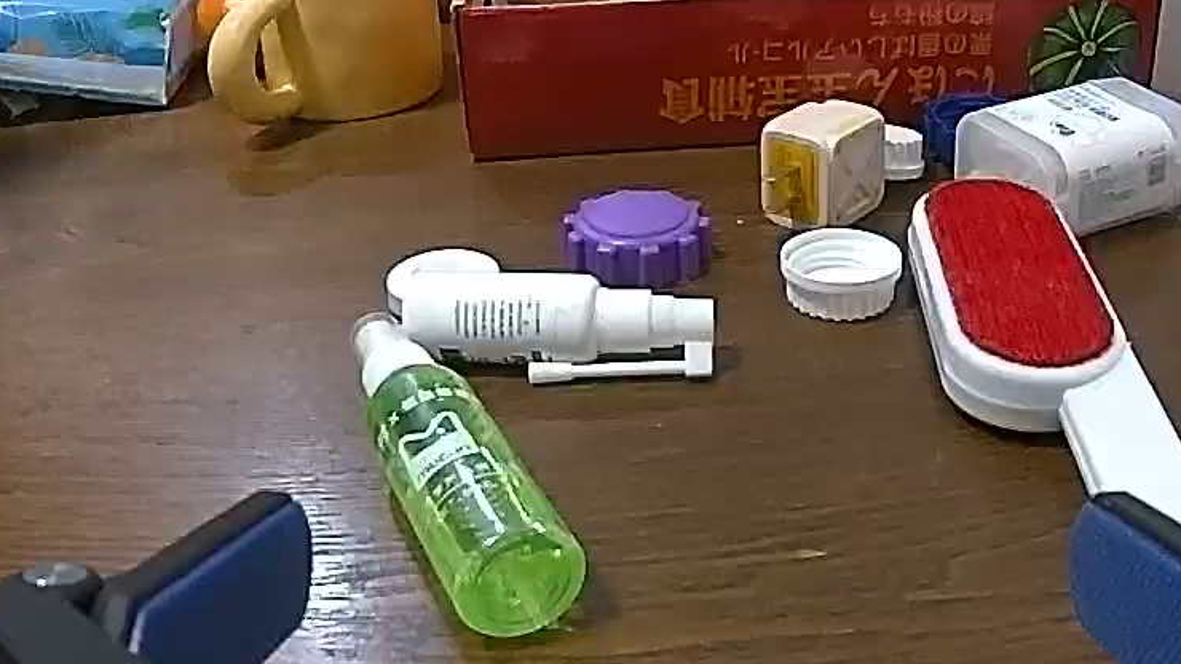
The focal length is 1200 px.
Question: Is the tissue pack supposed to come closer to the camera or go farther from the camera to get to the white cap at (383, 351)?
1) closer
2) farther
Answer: 1

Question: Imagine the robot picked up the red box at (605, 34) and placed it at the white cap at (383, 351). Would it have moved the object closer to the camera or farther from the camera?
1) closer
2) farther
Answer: 1

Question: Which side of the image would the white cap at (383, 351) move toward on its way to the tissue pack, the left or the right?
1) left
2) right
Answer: 1

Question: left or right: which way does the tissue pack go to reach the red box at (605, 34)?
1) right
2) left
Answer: 1

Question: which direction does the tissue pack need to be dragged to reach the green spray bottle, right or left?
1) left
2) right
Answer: 2

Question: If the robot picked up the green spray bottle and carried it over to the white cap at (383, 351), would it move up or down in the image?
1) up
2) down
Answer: 1

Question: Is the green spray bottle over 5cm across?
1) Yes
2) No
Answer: 2

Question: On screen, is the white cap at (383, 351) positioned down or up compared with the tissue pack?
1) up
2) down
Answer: 2

